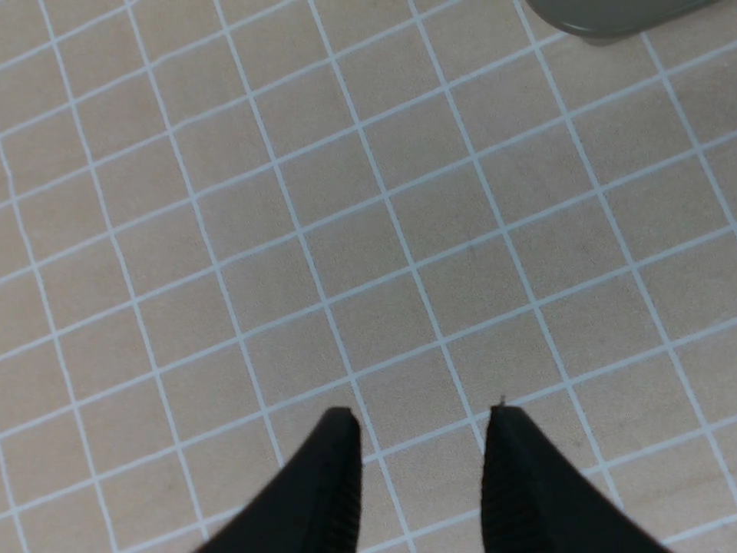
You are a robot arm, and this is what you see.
**In this photo, does the spot at (x=381, y=271) lie less than 20 cm from the point the shot was taken from?
(A) No (B) Yes**
(A) No

**Estimate the distance between the camera and the spot at (x=634, y=220).
(A) 31.8 cm (B) 68.3 cm**
(A) 31.8 cm

**Depth estimate for the spot at (x=143, y=518), please.
(A) 52.2 cm (B) 35.4 cm**
(B) 35.4 cm

**At what distance from the camera does the spot at (x=302, y=302) appear?
(A) 76.1 cm (B) 35.0 cm (C) 360.8 cm (D) 165.7 cm**
(B) 35.0 cm

**Depth of the spot at (x=144, y=163) from the viewer?
(A) 107.6 cm (B) 37.9 cm (C) 63.9 cm (D) 181.1 cm**
(B) 37.9 cm

